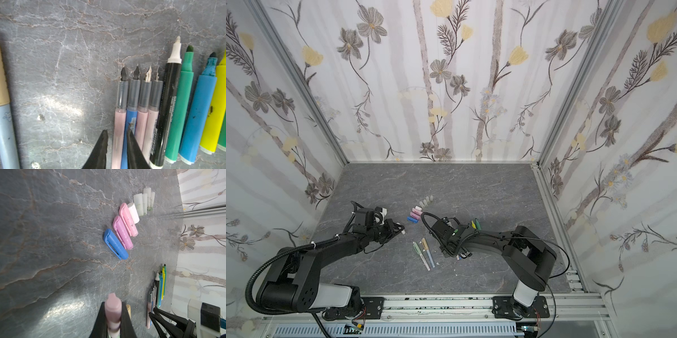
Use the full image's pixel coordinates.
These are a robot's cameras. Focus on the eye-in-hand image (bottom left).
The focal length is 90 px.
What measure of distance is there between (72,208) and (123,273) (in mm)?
127

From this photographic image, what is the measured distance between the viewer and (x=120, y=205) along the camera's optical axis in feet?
0.483

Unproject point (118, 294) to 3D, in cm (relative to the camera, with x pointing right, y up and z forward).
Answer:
(0.9, -6.9, 16.9)

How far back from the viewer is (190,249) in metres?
0.679

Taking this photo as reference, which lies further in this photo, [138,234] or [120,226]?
[138,234]

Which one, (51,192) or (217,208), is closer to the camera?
(51,192)

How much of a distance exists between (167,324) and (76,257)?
26.6 centimetres

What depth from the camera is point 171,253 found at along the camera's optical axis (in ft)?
1.574

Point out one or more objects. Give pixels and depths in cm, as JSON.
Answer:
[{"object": "mauve-pink pen cap", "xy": [113, 301], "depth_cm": 7.4}]

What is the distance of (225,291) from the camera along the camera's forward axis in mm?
547

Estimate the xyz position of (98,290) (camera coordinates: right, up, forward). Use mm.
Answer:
(-21, -48, 133)

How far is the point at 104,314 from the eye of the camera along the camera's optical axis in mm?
75

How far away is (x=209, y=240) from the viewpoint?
0.621 meters

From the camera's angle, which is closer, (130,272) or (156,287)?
(130,272)

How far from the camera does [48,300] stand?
8.9cm

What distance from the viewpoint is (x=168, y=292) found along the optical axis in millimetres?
503

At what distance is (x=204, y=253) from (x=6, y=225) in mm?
888

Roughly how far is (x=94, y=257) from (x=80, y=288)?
0.125ft
